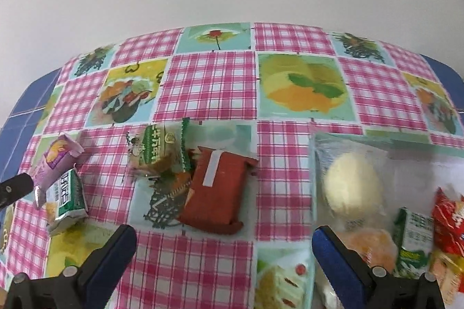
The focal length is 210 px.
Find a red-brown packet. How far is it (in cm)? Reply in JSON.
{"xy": [213, 200], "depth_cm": 16.1}
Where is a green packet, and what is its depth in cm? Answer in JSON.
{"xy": [66, 203], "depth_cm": 17.5}
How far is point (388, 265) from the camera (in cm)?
9.9
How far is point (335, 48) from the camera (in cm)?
25.6
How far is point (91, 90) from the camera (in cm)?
29.4
